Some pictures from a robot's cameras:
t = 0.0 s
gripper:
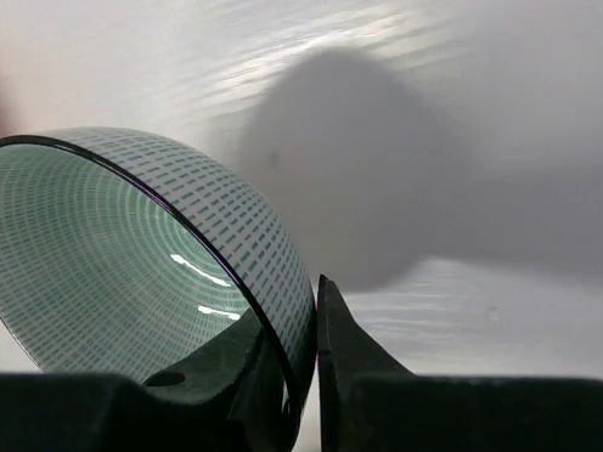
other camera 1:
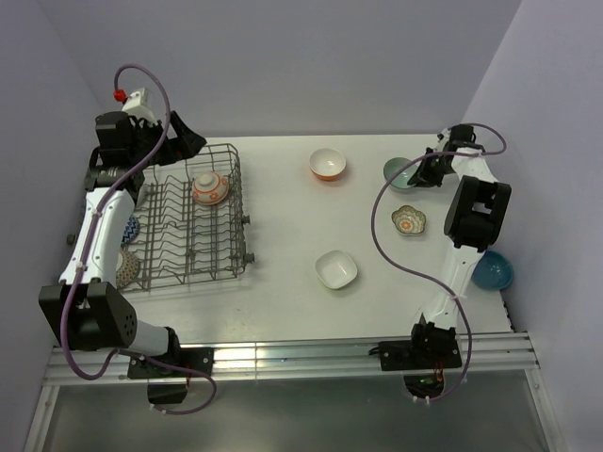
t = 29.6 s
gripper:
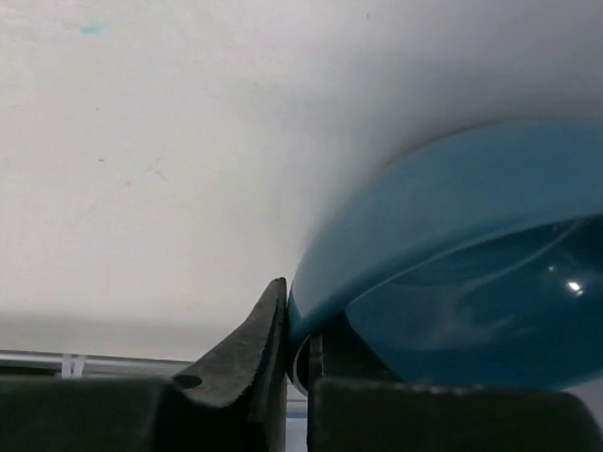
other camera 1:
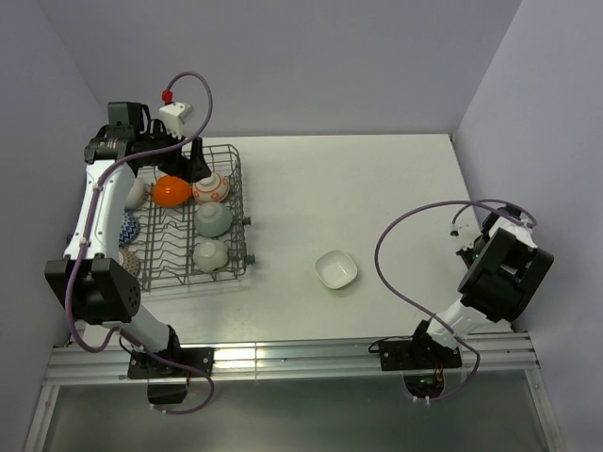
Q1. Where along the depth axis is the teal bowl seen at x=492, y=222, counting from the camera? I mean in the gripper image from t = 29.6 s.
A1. 8.2cm

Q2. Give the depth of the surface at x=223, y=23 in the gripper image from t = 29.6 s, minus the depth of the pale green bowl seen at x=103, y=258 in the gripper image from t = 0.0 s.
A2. -6.6cm

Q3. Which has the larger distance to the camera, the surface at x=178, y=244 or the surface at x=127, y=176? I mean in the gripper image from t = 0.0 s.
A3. the surface at x=178, y=244

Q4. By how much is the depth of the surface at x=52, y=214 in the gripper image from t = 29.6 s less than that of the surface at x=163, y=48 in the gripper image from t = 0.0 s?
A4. 2.4cm

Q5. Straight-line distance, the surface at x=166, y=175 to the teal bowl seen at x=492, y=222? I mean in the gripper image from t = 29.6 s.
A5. 9.0cm

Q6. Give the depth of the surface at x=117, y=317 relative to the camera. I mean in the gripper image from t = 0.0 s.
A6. 16.6cm

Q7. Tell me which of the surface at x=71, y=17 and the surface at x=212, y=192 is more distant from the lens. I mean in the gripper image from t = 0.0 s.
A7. the surface at x=71, y=17

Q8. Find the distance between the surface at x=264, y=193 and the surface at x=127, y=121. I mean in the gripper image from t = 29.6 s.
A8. 4.3cm

